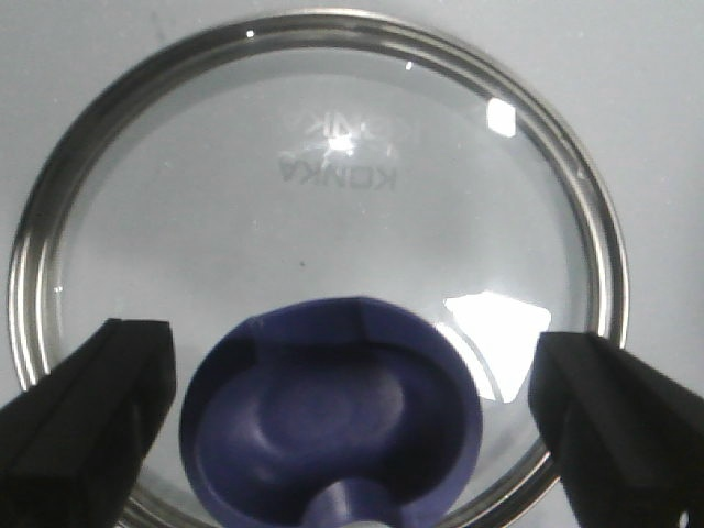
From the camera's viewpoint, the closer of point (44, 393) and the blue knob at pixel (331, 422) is point (44, 393).
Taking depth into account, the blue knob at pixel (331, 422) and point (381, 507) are 20 mm apart.
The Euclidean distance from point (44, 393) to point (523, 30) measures 139 mm.
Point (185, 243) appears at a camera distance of 158 mm.
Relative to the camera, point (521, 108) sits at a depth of 150 mm.
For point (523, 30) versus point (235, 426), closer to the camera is point (235, 426).
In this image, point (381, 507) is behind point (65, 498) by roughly 48 mm.
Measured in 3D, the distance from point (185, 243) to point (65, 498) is 98 mm.
